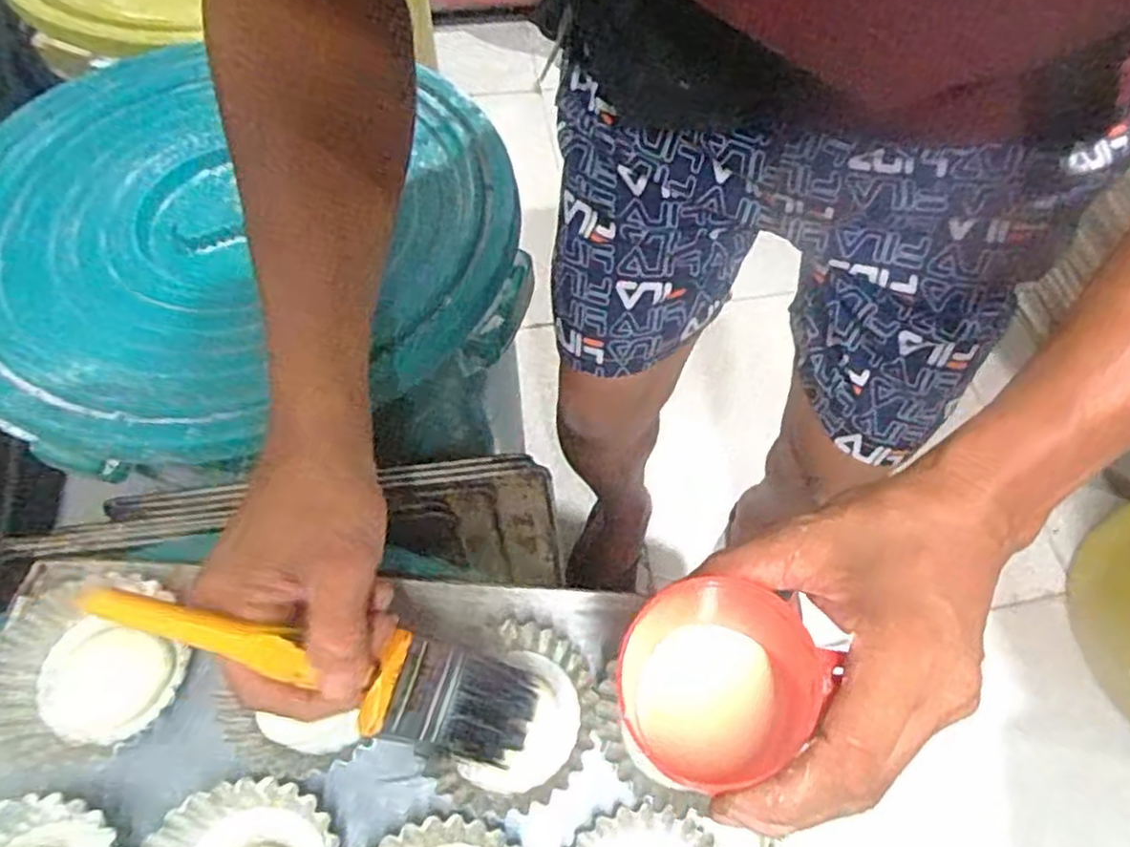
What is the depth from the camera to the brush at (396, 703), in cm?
32.5
